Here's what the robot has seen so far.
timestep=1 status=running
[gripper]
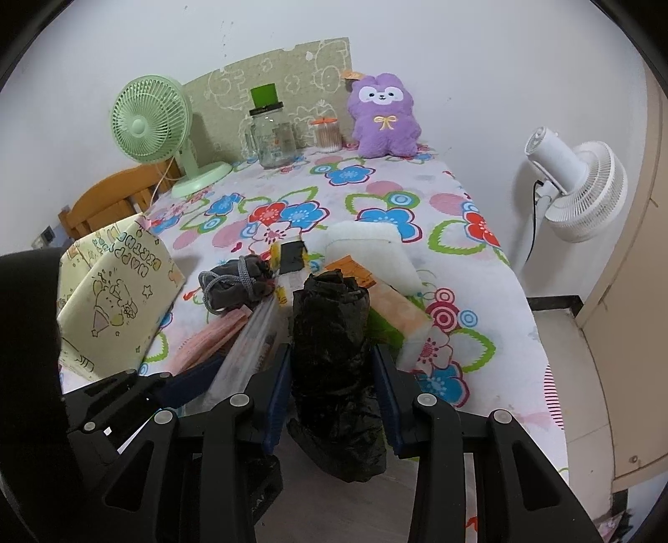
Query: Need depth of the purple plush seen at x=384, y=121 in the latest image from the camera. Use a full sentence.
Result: Measured from the camera, the purple plush seen at x=384, y=121 in the latest image is 15.9 inches away.
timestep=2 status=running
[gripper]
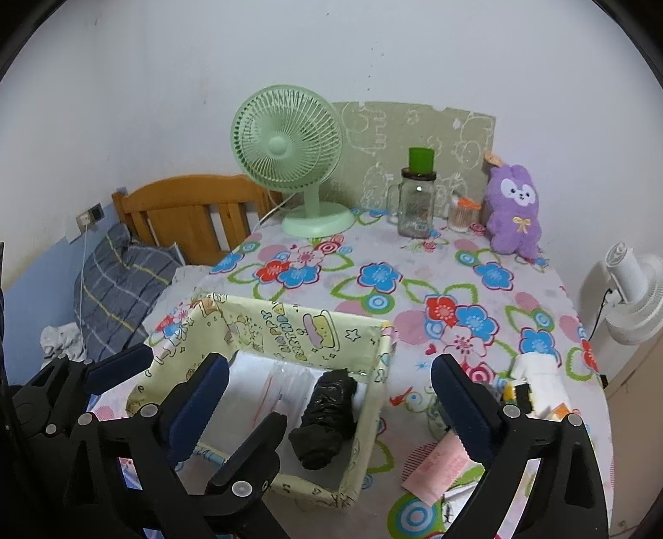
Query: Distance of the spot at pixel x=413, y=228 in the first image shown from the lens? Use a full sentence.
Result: The spot at pixel x=413, y=228 in the first image shown has a depth from the camera of 10.4 inches.
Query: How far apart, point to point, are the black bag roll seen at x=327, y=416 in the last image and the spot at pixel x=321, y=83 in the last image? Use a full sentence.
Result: The direct distance between the black bag roll seen at x=327, y=416 in the last image and the spot at pixel x=321, y=83 in the last image works out to 25.8 inches.
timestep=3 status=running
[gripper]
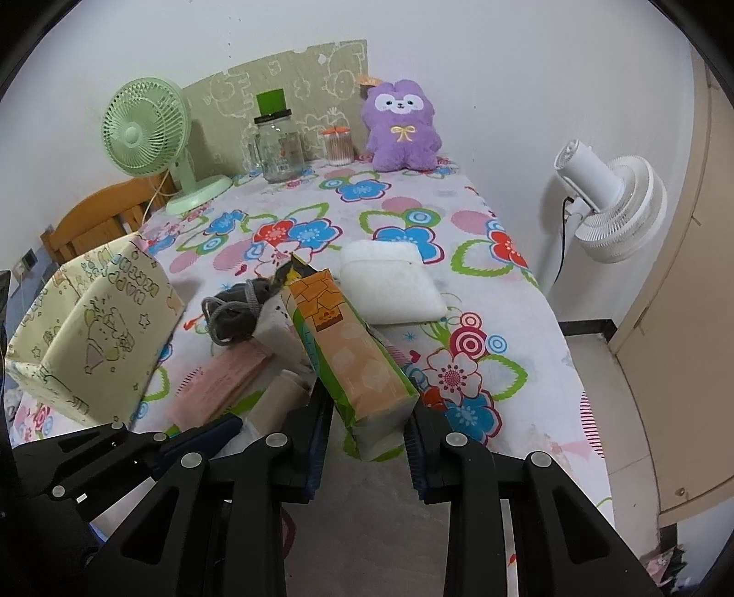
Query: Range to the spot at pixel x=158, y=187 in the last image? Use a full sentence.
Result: Looking through the camera, the spot at pixel x=158, y=187 in the last image is about 21.7 inches away.
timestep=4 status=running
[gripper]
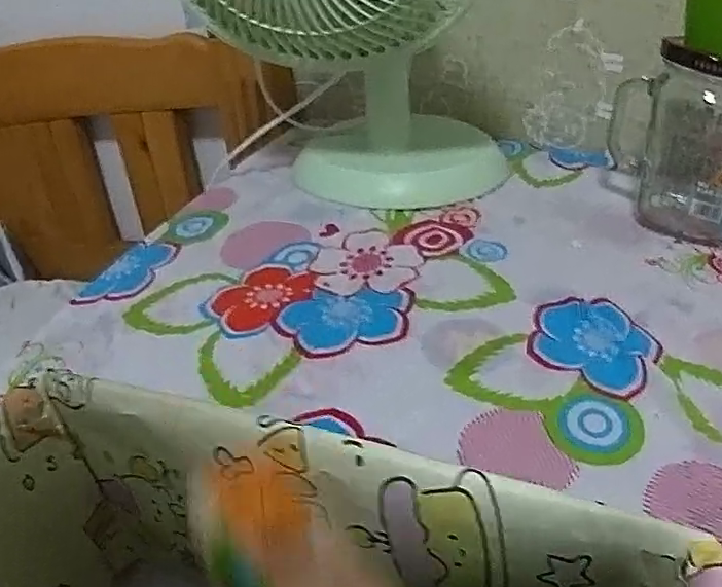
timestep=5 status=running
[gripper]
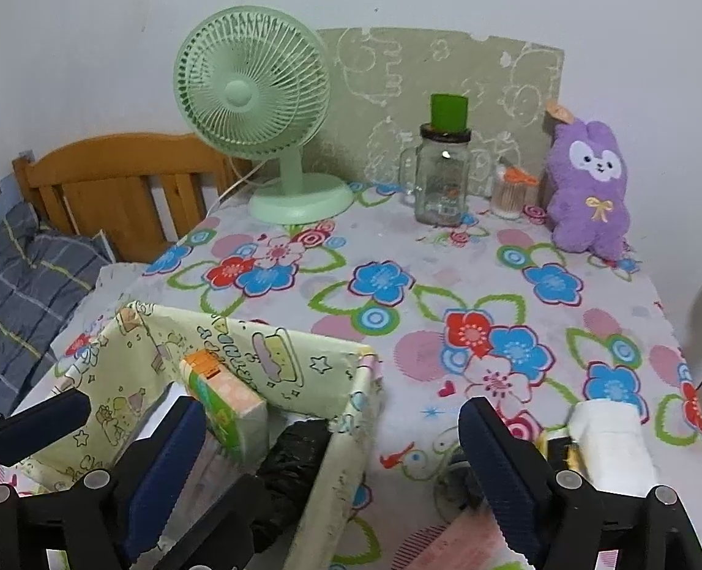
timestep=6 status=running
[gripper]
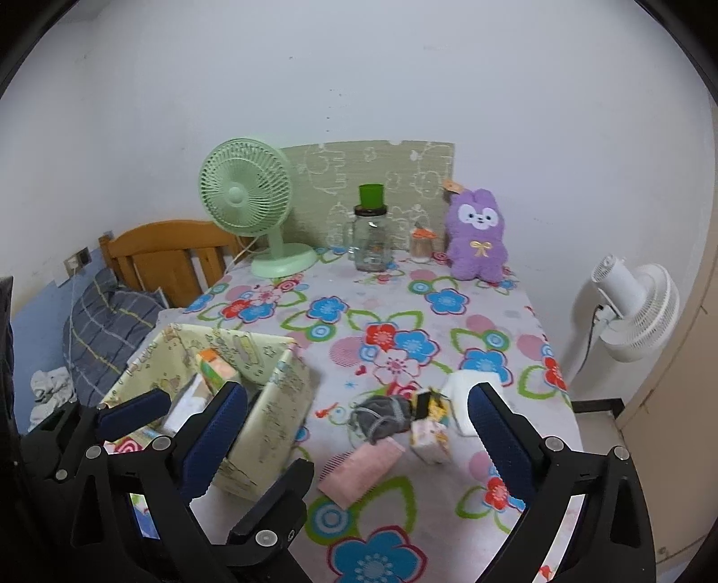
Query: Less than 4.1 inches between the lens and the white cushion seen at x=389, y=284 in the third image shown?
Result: No.
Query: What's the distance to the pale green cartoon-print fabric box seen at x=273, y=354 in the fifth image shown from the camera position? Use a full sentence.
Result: Looking through the camera, the pale green cartoon-print fabric box seen at x=273, y=354 in the fifth image shown is about 9.3 inches away.
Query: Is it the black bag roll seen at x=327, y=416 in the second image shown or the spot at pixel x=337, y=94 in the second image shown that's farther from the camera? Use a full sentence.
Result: In terms of distance to the camera, between the black bag roll seen at x=327, y=416 in the second image shown and the spot at pixel x=337, y=94 in the second image shown the larger belongs to the spot at pixel x=337, y=94 in the second image shown.
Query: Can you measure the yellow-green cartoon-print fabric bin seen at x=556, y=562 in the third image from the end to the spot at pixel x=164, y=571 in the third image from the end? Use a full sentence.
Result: The distance separating the yellow-green cartoon-print fabric bin seen at x=556, y=562 in the third image from the end and the spot at pixel x=164, y=571 in the third image from the end is roughly 5.6 inches.
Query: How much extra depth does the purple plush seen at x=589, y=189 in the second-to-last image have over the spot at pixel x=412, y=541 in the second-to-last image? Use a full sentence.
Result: Subtracting the depth of the spot at pixel x=412, y=541 in the second-to-last image from that of the purple plush seen at x=589, y=189 in the second-to-last image gives 9.3 inches.
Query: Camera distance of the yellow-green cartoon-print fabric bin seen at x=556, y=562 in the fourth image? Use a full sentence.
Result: The camera sees the yellow-green cartoon-print fabric bin seen at x=556, y=562 in the fourth image at a depth of 5.0 inches.
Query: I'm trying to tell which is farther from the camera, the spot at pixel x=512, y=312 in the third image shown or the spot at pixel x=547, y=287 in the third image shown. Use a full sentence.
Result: Of the spot at pixel x=512, y=312 in the third image shown and the spot at pixel x=547, y=287 in the third image shown, the more remote from the camera is the spot at pixel x=547, y=287 in the third image shown.
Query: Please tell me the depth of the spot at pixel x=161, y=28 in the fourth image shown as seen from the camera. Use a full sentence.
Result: In camera coordinates, the spot at pixel x=161, y=28 in the fourth image shown has a depth of 25.0 inches.
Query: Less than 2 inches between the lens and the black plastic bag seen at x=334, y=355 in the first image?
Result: No.
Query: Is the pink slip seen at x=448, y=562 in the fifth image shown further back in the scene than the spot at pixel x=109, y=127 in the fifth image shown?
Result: No.
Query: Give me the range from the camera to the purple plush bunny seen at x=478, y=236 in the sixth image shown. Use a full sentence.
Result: The purple plush bunny seen at x=478, y=236 in the sixth image shown has a depth from the camera of 20.4 inches.
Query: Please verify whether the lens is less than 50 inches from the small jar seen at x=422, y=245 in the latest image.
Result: Yes.
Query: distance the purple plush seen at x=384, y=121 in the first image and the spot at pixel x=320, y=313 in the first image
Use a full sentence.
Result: The segment joining the purple plush seen at x=384, y=121 in the first image and the spot at pixel x=320, y=313 in the first image has a length of 17.7 inches.
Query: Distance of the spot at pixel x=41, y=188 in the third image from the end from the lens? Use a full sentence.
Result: From where the picture was taken, the spot at pixel x=41, y=188 in the third image from the end is about 31.7 inches away.
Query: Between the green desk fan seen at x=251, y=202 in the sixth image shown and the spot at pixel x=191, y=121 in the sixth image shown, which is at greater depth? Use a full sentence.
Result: Between the spot at pixel x=191, y=121 in the sixth image shown and the green desk fan seen at x=251, y=202 in the sixth image shown, the one that lies farther from the camera is the spot at pixel x=191, y=121 in the sixth image shown.
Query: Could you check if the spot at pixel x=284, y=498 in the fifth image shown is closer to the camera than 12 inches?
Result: Yes.
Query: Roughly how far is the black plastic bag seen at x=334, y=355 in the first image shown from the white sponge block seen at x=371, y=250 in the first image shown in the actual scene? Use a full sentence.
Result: A string stretched from the black plastic bag seen at x=334, y=355 in the first image shown to the white sponge block seen at x=371, y=250 in the first image shown would measure 4.8 inches.
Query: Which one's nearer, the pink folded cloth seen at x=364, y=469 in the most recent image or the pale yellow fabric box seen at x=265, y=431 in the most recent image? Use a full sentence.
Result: Of the pale yellow fabric box seen at x=265, y=431 in the most recent image and the pink folded cloth seen at x=364, y=469 in the most recent image, the one nearer the lens is the pale yellow fabric box.
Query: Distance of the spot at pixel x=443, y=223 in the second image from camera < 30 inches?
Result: Yes.
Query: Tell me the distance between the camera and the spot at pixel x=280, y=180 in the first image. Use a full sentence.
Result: The photo places the spot at pixel x=280, y=180 in the first image at a depth of 17.0 inches.
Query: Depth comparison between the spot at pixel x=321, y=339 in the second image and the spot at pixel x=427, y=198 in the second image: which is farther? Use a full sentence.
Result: Given the spot at pixel x=321, y=339 in the second image and the spot at pixel x=427, y=198 in the second image, the farther one from the lens is the spot at pixel x=427, y=198 in the second image.
